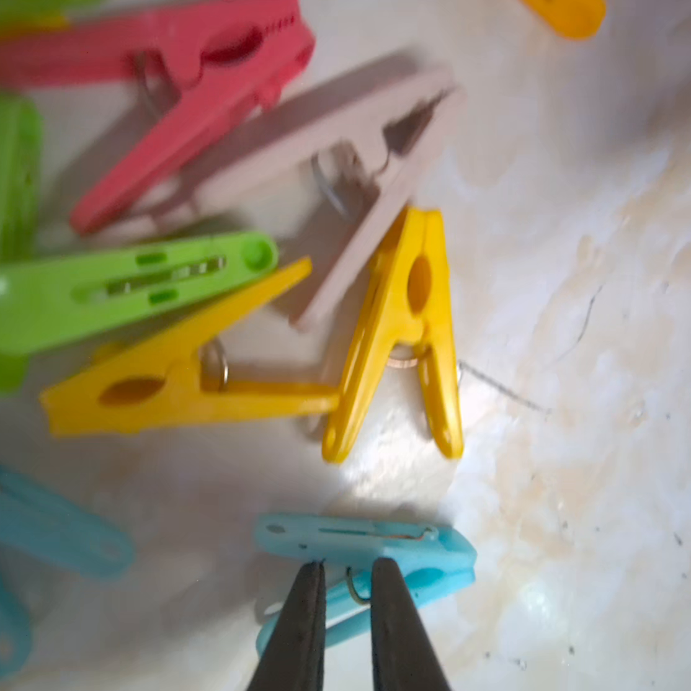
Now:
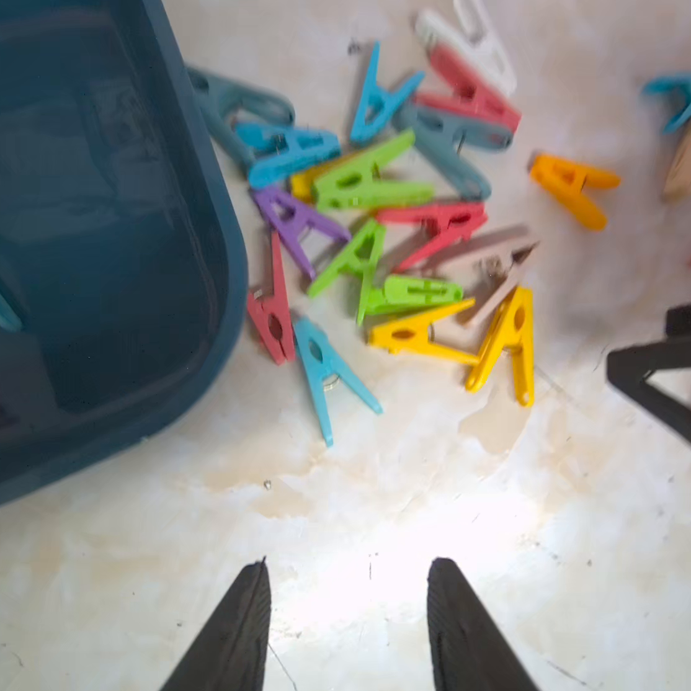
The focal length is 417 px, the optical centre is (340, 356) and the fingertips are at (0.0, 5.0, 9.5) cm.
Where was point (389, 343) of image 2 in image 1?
[98, 419]
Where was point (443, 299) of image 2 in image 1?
[216, 283]
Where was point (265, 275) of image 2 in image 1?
out of view
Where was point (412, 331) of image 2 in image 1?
[155, 377]
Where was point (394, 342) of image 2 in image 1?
[111, 411]
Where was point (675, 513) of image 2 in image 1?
out of view
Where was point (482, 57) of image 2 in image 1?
out of view
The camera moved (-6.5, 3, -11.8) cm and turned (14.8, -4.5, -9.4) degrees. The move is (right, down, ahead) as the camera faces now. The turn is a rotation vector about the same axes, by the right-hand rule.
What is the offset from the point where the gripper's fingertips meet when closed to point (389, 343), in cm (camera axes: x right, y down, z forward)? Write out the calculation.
Same point in image 1: (98, 419)
Lens distortion: small
With the camera's turn undone = (98, 419) rotated by (-14.8, 4.5, 9.4) degrees = (111, 490)
Parallax in x = 111 − 389 = -278 px
Pixels from centre = 111 − 340 = -229 px
Depth = (focal length × move right − pixels from centre × move ahead) / parallax = (417 × (-6.5) − (-229) × (-11.8)) / (-278) = (-2710.5 − 2702.2) / (-278) = -5412.7 / (-278) = 19.5 cm
Right of the camera = (x − centre x) × depth / focal length = (389 − 340) × 19.5 / 417 = 2.3 cm
Down from the camera = (y − centre y) × depth / focal length = (343 − 356) × 19.5 / 417 = -0.6 cm
Offset = (right, down, depth) − fingertips = (2.3, -0.6, 19.5) − (0.0, 5.0, 9.5) = (2.3, -5.6, 10.0) cm
Would the fingertips close on that exact spot? no
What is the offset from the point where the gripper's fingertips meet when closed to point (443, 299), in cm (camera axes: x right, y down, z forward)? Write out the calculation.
Same point in image 1: (216, 283)
Lens distortion: small
With the camera's turn undone = (216, 283) rotated by (-14.8, 4.5, 9.4) degrees = (257, 376)
Parallax in x = 257 − 443 = -186 px
Pixels from centre = 257 − 340 = -83 px
Depth = (focal length × move right − pixels from centre × move ahead) / parallax = (417 × (-6.5) − (-83) × (-11.8)) / (-186) = (-2710.5 − 979.4) / (-186) = -3689.9 / (-186) = 19.8 cm
Right of the camera = (x − centre x) × depth / focal length = (443 − 340) × 19.8 / 417 = 4.9 cm
Down from the camera = (y − centre y) × depth / focal length = (299 − 356) × 19.8 / 417 = -2.7 cm
Offset = (right, down, depth) − fingertips = (4.9, -2.7, 19.8) − (0.0, 5.0, 9.5) = (4.9, -7.7, 10.3) cm
Would the fingertips close on that exact spot? no
